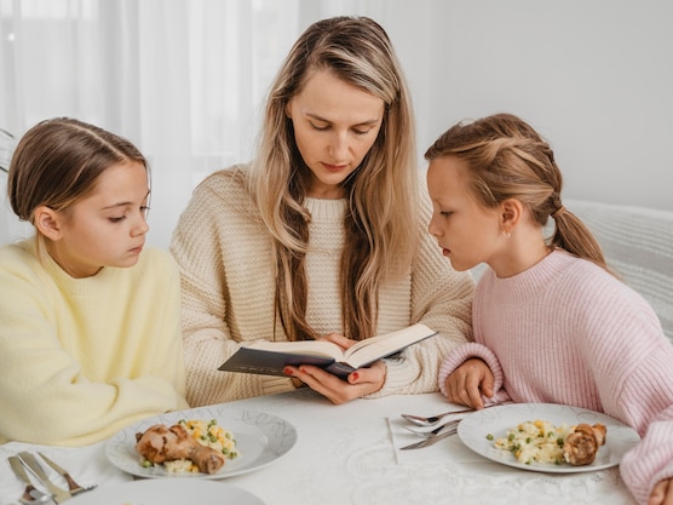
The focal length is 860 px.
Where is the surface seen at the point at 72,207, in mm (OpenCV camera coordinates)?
(-452, -77, 1462)

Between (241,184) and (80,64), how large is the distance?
143 centimetres

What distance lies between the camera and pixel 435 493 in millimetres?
1150

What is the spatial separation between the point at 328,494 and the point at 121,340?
1.95ft

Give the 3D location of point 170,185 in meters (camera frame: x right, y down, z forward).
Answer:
(-0.63, -0.25, 3.26)

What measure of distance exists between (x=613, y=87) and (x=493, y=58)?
1.90 ft

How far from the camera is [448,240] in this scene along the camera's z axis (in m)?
1.60

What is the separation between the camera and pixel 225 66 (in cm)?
332

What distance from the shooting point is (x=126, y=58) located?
3119 millimetres

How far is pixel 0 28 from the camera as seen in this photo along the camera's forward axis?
294 cm

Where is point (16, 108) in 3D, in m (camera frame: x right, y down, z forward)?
(-1.11, -0.50, 2.98)

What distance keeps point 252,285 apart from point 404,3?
6.71 ft

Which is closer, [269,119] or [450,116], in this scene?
[269,119]

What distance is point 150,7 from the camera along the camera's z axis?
124 inches

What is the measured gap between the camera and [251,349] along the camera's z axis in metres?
1.37

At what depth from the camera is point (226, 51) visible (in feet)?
10.9

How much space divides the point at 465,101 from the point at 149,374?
2.21 m

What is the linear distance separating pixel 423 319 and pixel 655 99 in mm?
1297

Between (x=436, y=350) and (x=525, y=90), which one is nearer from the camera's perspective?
(x=436, y=350)

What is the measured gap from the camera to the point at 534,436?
1266 mm

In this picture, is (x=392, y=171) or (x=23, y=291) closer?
(x=23, y=291)

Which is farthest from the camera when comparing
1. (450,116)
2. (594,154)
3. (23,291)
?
(450,116)

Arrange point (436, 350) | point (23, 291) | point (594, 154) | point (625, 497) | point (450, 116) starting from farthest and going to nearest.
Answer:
point (450, 116) → point (594, 154) → point (436, 350) → point (23, 291) → point (625, 497)
